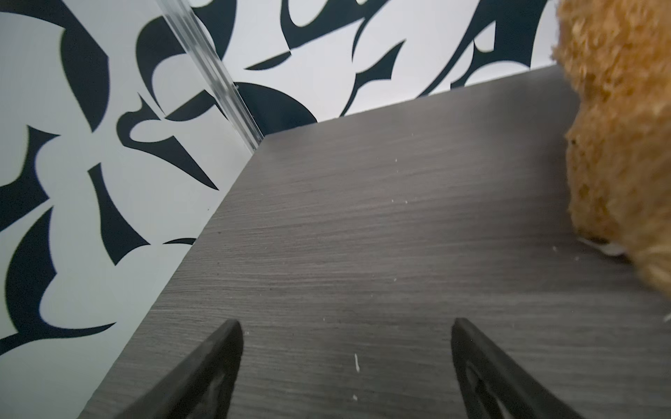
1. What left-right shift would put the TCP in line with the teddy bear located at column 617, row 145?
Should be 0.150 m to the right.
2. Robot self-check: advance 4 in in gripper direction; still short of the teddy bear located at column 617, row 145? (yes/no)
No.
